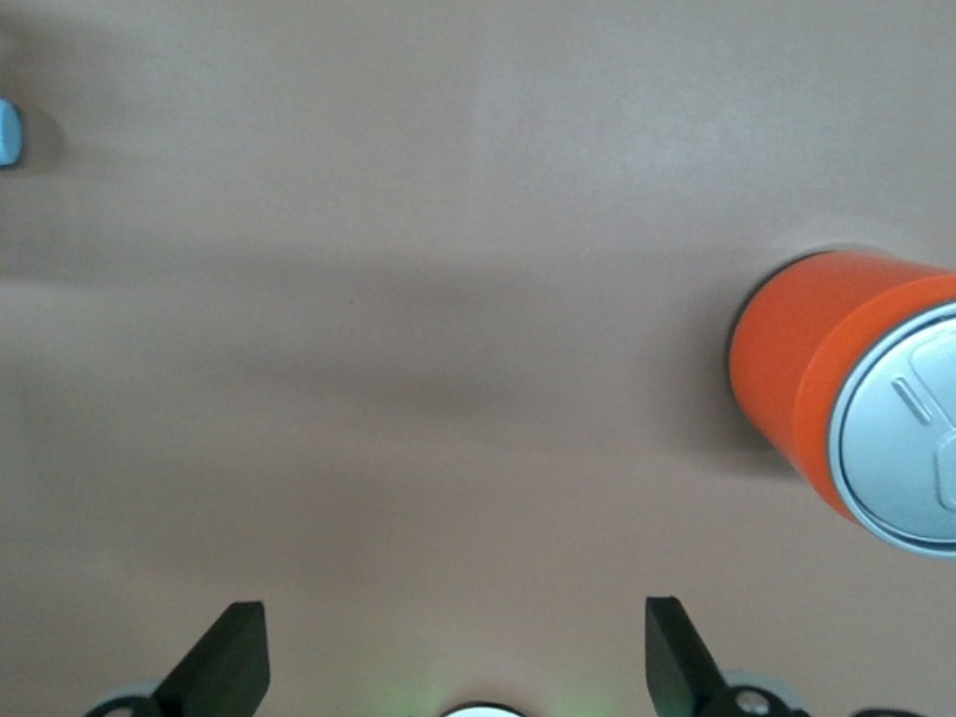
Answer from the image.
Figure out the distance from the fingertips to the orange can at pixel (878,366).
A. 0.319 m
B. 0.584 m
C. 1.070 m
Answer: A
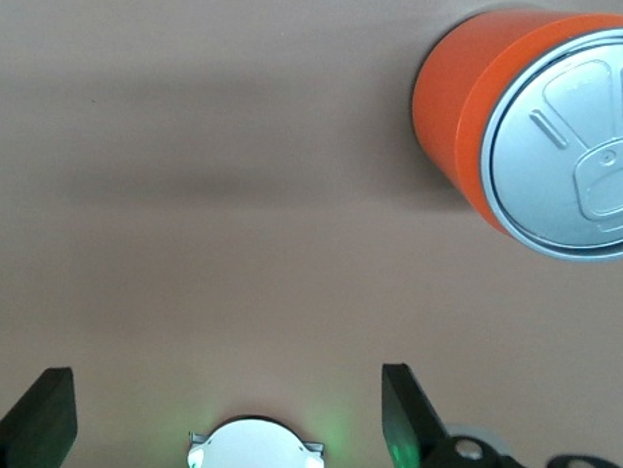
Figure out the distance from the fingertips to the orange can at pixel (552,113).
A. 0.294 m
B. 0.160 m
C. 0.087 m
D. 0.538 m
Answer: A
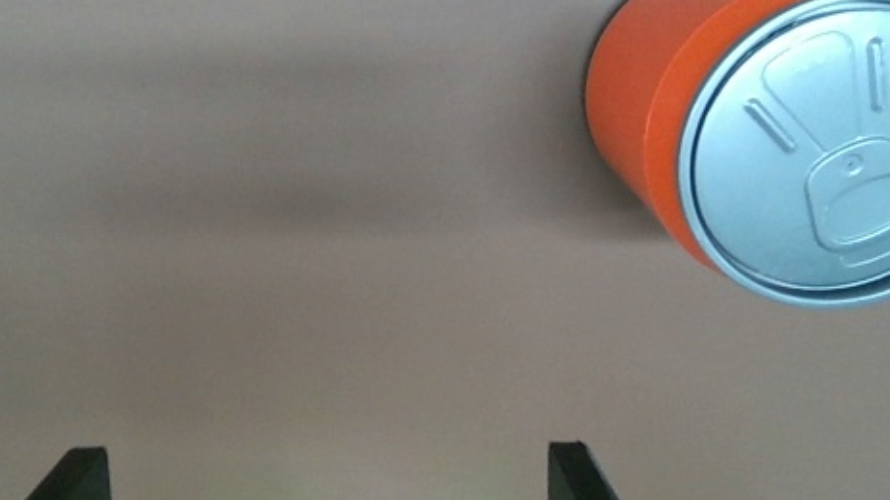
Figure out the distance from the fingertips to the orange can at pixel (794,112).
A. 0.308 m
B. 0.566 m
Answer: A
